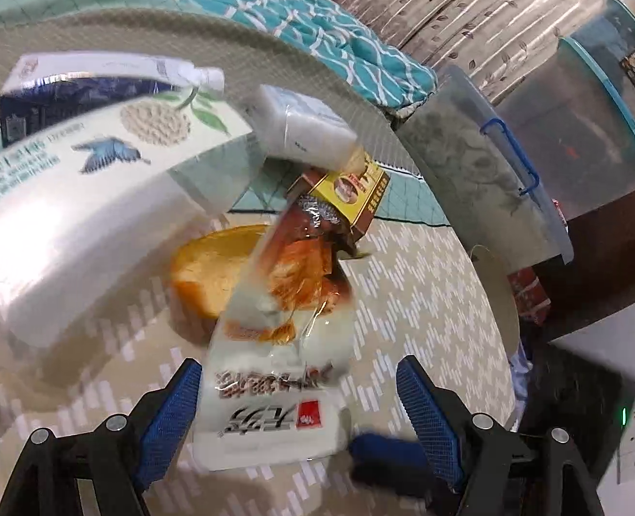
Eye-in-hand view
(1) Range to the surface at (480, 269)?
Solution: Around 541 mm.
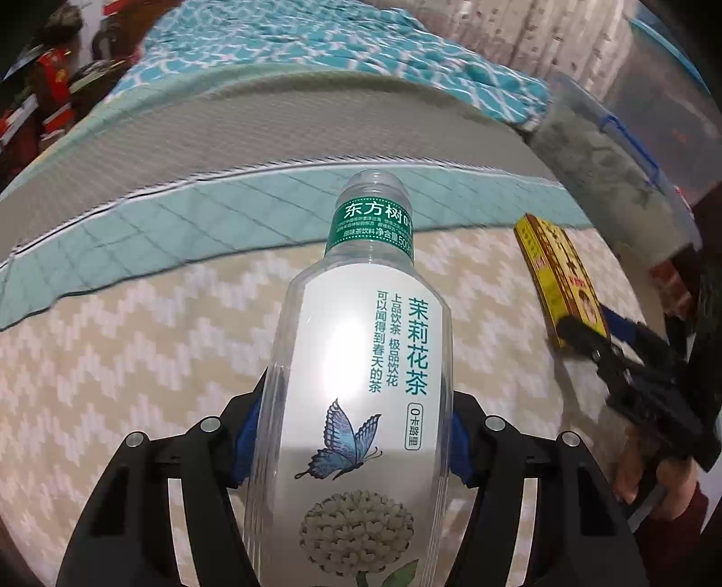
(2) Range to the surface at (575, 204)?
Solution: Around 304 mm.
